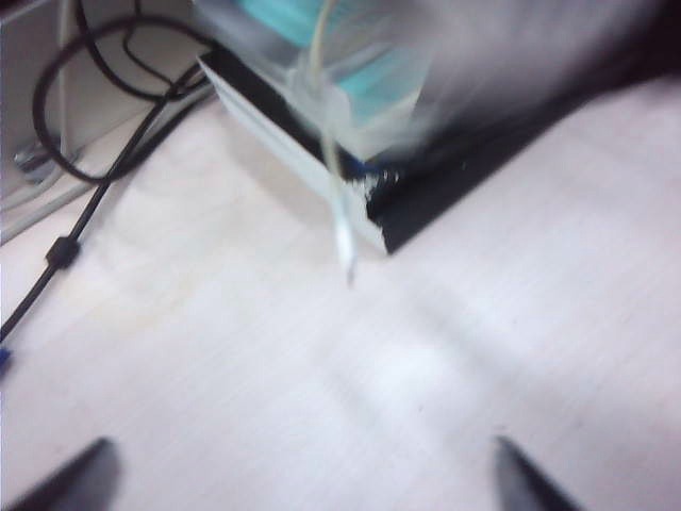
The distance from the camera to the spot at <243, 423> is 27 centimetres.
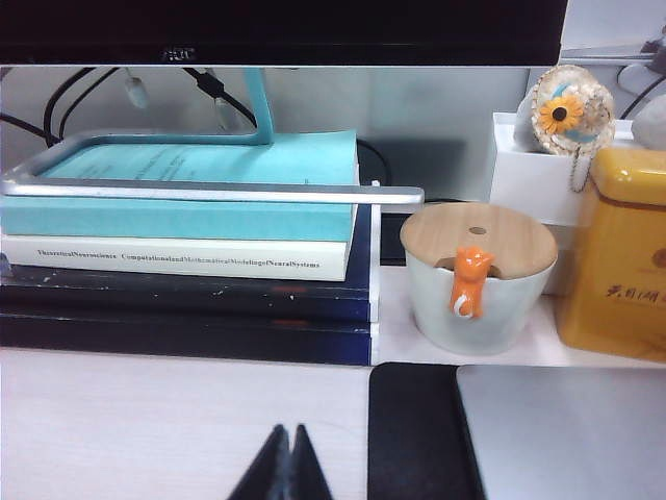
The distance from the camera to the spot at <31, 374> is 32 centimetres.
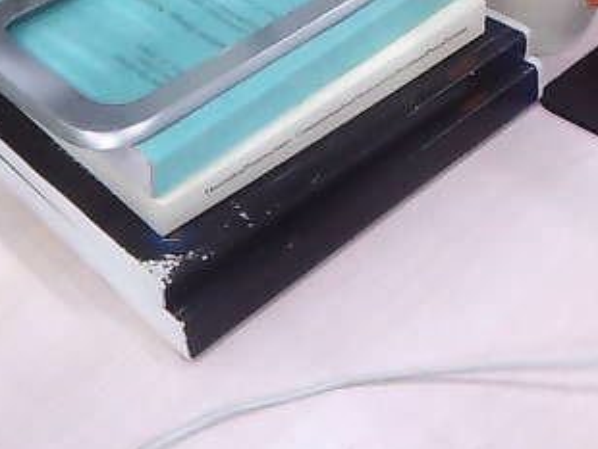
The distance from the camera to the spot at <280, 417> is 41 centimetres.
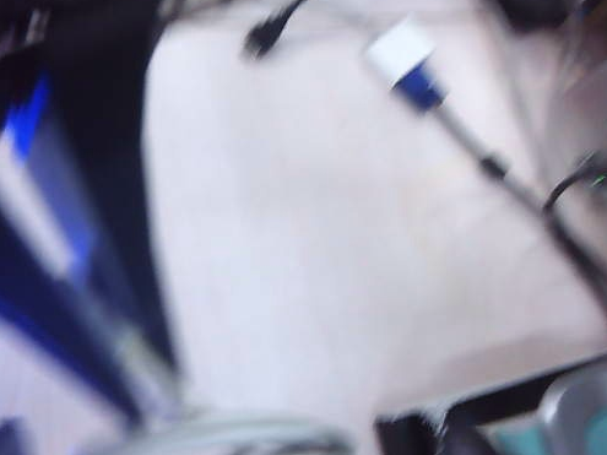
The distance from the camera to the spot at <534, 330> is 45 centimetres.
